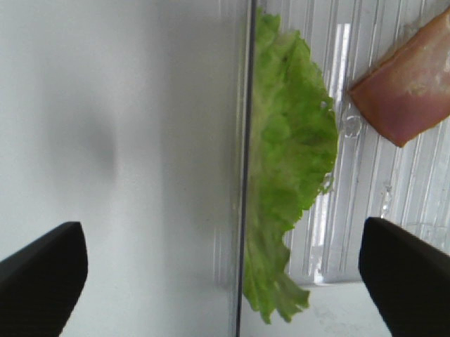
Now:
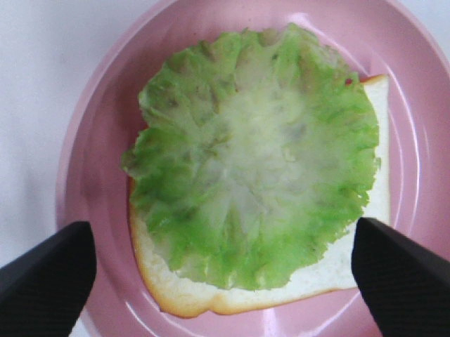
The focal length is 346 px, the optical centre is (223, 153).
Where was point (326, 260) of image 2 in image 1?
out of view
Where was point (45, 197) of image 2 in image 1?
out of view
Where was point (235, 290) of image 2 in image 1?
out of view
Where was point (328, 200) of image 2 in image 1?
out of view
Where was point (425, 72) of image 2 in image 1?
out of view
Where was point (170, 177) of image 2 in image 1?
out of view
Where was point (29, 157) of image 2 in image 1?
out of view
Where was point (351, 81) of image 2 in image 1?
out of view
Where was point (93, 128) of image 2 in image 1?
out of view
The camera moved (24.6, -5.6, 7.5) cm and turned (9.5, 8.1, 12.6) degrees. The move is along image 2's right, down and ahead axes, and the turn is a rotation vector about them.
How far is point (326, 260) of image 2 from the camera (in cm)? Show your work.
Match in image 1: out of view, so can't triangulate
Depth ≈ 17.2 cm
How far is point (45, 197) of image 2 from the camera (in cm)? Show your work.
Match in image 1: out of view, so can't triangulate
Depth ≈ 15.1 cm
